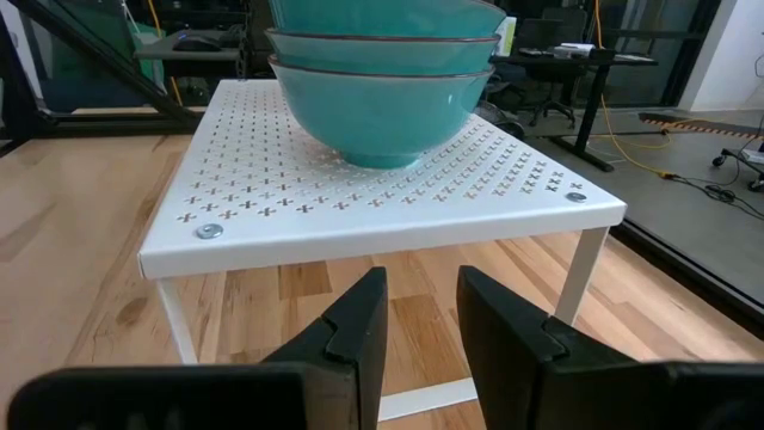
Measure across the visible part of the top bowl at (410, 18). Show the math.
True span ≈ 10.3 cm
Edge pixels: (273, 19), (501, 19)
Apparent span = 501 - 273 = 228 px
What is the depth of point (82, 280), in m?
0.33
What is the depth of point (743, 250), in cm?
202.4
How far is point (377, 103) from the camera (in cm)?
16.9
